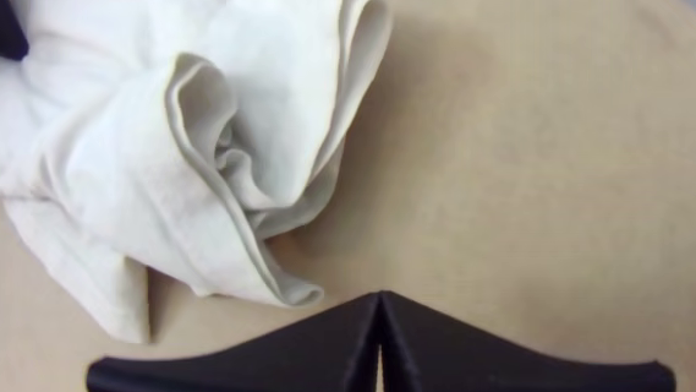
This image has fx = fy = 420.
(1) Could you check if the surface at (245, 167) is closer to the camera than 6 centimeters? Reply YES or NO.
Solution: NO
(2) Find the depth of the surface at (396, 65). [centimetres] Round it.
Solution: 19
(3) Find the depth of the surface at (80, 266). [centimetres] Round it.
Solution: 17
